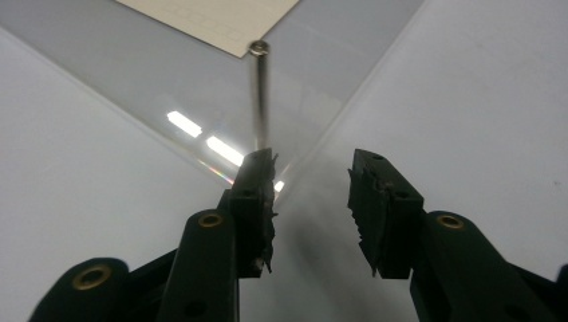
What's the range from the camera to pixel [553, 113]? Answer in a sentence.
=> The depth of pixel [553, 113] is 0.174 m.
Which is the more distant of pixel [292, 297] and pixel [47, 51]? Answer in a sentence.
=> Of the pair pixel [292, 297] and pixel [47, 51], the one farther out is pixel [47, 51].
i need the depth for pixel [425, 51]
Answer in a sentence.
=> Seen from the camera, pixel [425, 51] lies at a depth of 0.194 m.
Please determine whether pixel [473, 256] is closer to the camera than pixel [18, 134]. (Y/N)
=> Y
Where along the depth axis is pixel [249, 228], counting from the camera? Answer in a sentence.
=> Pixel [249, 228] is at a depth of 0.074 m.
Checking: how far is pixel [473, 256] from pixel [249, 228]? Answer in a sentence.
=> Pixel [473, 256] and pixel [249, 228] sit about 0.050 m from each other.
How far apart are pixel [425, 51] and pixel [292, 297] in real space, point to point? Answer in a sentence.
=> Taking depth into account, pixel [425, 51] and pixel [292, 297] are 0.176 m apart.
